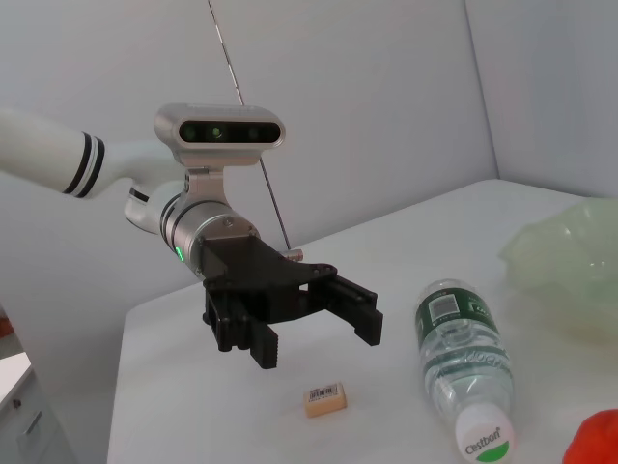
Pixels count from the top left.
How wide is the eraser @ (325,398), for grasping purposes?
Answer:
Approx. 2.1 cm.
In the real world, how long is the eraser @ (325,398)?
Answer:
Approx. 3.3 cm.
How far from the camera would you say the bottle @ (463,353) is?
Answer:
Approx. 38.3 cm.
